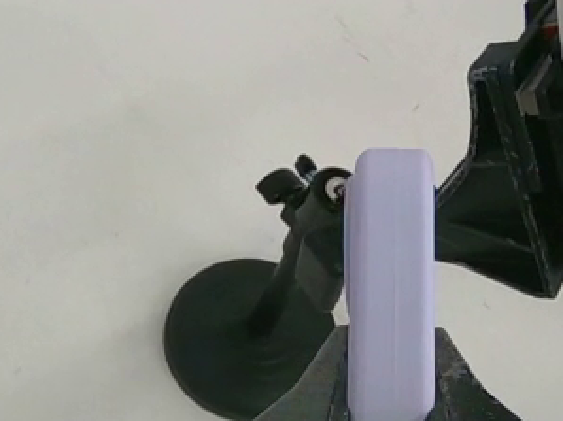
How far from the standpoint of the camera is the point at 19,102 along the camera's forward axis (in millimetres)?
546

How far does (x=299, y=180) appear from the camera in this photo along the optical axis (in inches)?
14.46

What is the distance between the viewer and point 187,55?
2.019ft

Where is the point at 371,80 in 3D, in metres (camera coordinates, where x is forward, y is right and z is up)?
(0.659, 0.080, 0.115)

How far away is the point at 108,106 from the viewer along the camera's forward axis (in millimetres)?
565

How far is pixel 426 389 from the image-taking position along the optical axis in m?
0.102

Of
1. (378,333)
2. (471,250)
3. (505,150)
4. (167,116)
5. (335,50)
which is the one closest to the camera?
(378,333)

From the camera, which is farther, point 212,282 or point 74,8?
point 74,8

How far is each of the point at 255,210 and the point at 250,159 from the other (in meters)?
0.046

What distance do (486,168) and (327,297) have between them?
9.4cm

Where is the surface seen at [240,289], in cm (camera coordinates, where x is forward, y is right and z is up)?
(49.1, -2.5, -5.2)

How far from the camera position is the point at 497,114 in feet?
0.823

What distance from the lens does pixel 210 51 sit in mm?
623

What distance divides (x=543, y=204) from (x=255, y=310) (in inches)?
9.24

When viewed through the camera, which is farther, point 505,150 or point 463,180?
point 463,180

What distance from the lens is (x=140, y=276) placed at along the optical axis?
494mm

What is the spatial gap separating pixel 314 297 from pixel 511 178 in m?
0.106

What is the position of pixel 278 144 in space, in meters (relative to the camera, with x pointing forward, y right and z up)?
(0.588, -0.001, 0.051)

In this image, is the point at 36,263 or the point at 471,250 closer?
the point at 471,250

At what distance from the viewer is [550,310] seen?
22.25 inches

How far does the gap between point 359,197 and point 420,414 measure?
0.111 ft

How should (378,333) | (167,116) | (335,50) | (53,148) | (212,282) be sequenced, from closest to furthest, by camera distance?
(378,333) < (212,282) < (53,148) < (167,116) < (335,50)
